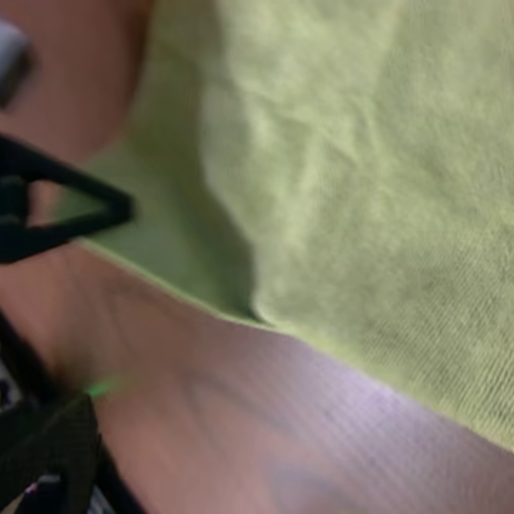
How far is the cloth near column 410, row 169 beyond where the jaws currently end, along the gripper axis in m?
0.141 m.
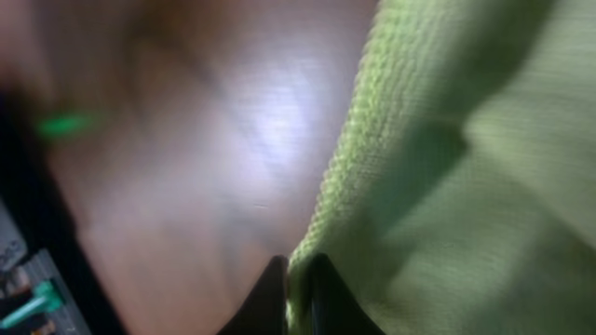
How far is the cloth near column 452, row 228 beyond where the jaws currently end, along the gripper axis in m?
0.016 m.
